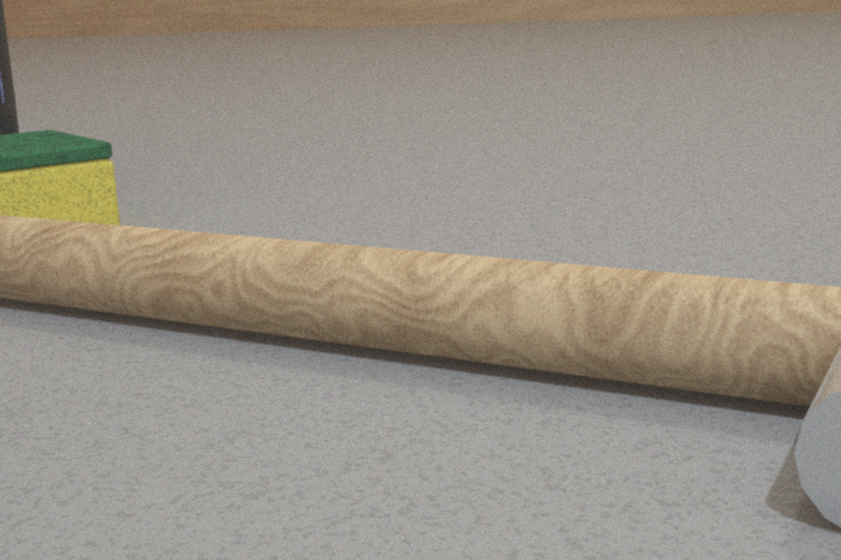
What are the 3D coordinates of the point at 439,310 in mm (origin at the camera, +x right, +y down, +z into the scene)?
(4, 7, 253)

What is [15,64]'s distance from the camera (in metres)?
1.632

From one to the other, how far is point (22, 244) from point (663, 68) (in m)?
0.894

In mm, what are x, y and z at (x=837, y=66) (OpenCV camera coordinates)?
(395, -202, 1054)

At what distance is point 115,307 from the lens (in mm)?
305

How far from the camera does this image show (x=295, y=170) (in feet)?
1.846

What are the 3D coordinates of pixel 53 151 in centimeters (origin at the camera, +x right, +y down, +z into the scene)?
(-13.3, -4.7, 40.3)

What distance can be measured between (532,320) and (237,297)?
79 millimetres

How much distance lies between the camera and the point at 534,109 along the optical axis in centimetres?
79.1

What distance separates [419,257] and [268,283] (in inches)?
1.56

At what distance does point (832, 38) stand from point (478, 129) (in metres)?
1.005

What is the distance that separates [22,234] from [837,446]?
0.232m

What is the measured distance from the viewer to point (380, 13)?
8.753ft

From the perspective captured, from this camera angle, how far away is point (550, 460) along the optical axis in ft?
0.687

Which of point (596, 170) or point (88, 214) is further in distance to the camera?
point (596, 170)

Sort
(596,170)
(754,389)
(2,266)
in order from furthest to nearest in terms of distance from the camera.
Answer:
(596,170) → (2,266) → (754,389)

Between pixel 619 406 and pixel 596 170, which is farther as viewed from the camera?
pixel 596 170

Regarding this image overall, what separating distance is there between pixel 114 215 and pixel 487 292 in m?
0.219

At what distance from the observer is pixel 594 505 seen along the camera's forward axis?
0.191 m

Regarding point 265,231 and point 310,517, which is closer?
point 310,517

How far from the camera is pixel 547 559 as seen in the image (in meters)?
0.173

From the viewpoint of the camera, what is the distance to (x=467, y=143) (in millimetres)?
637

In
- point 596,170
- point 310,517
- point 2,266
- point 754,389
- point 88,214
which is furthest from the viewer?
point 596,170
